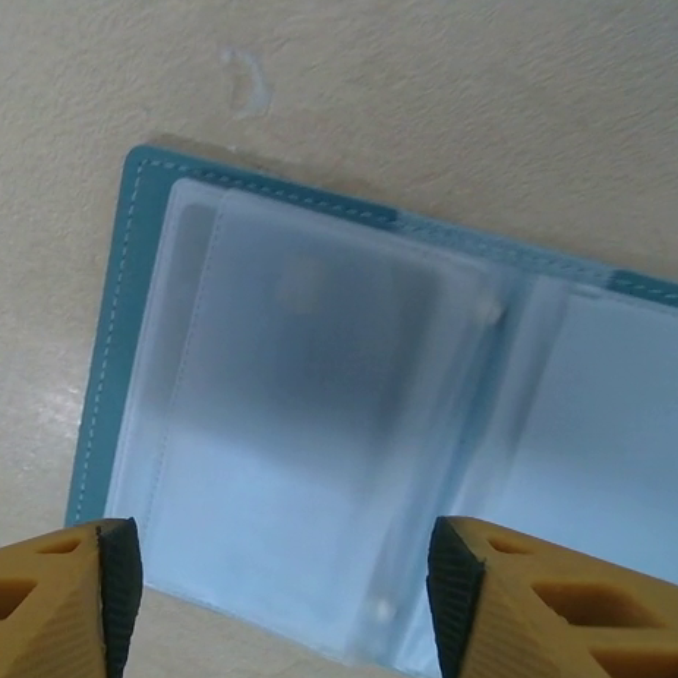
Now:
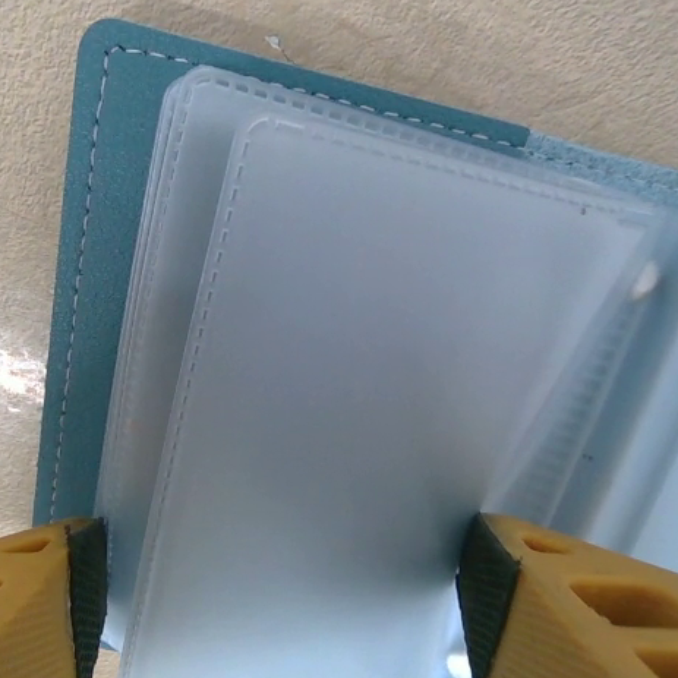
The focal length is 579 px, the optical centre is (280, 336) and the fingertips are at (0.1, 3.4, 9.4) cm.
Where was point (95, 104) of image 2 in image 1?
[132, 194]
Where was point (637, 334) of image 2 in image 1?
[489, 352]
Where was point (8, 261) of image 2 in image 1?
[70, 291]
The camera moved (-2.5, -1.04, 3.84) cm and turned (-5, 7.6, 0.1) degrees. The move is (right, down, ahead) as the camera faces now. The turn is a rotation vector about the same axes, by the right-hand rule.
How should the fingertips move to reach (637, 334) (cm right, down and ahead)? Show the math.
Same point in image 1: (489, 352)
Lens distortion: small
Without the rotation = (489, 352) rotated by (5, -7.6, -0.1) degrees = (406, 301)
Disparity in x = 406 - 637 = -231 px
Pixels from centre = 406 - 280 = 126 px
Depth = (focal length × move right - pixels from centre × move ahead) / disparity = (579 × (-2.5) - 126 × 3.84) / (-231) = (-1447.5 - 483.84) / (-231) = -1931.34 / (-231) = 8.4 cm
Right of the camera = (x - centre x) × depth / focal length = (637 - 280) × 8.4 / 579 = 5.2 cm
Down from the camera = (y - centre y) × depth / focal length = (334 - 336) × 8.4 / 579 = 0.0 cm
Offset = (right, down, depth) - fingertips = (5.2, 0.0, 8.4) - (0.1, 3.4, 9.4) = (5.1, -3.4, -1.0) cm
Between the fingers? no
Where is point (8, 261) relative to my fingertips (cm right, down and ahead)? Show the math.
Same point in image 1: (70, 291)
Lens distortion: small
Without the rotation = (70, 291) rotated by (5, -7.6, -0.1) degrees = (-25, 236)
Disparity in x = -25 - 8 = -33 px
Pixels from centre = -25 - 280 = -305 px
Depth = (focal length × move right - pixels from centre × move ahead) / disparity = (579 × (-2.5) - (-305) × 3.84) / (-33) = (-1447.5 - (-1171.2)) / (-33) = -276.3 / (-33) = 8.4 cm
Right of the camera = (x - centre x) × depth / focal length = (8 - 280) × 8.4 / 579 = -3.9 cm
Down from the camera = (y - centre y) × depth / focal length = (261 - 336) × 8.4 / 579 = -1.1 cm
Offset = (right, down, depth) - fingertips = (-3.9, -1.1, 8.4) - (0.1, 3.4, 9.4) = (-4.0, -4.5, -1.0) cm
Between the fingers? no
